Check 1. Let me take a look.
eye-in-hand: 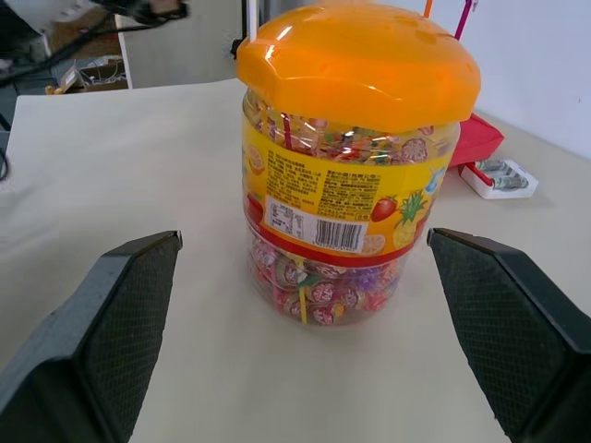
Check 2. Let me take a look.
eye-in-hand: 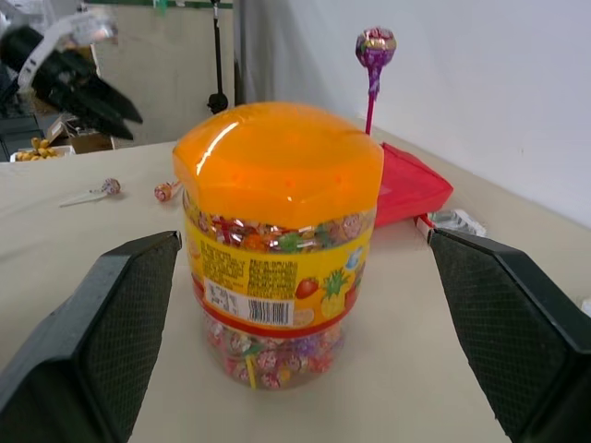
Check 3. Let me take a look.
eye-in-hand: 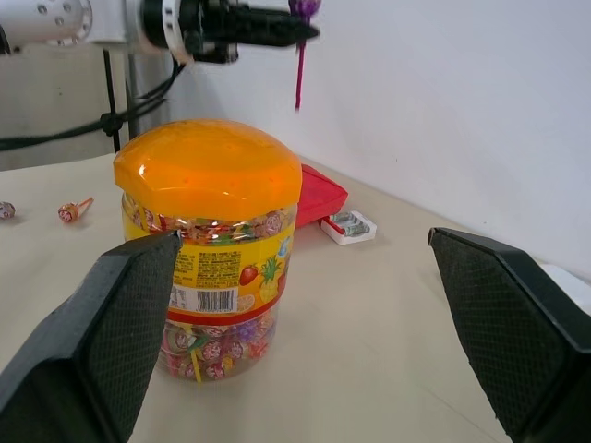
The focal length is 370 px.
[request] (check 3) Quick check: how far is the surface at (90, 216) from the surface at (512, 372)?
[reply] Approximately 0.586 m.
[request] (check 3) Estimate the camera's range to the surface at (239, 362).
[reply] Estimated at 0.338 m.
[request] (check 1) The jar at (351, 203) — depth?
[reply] About 0.213 m.
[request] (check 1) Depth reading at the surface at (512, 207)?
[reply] Close to 0.449 m.
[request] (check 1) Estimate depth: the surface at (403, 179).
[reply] 0.207 m or so.
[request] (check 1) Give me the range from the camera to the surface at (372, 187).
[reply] Maybe 0.207 m.
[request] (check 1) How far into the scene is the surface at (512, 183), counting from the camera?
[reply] Its depth is about 0.464 m.
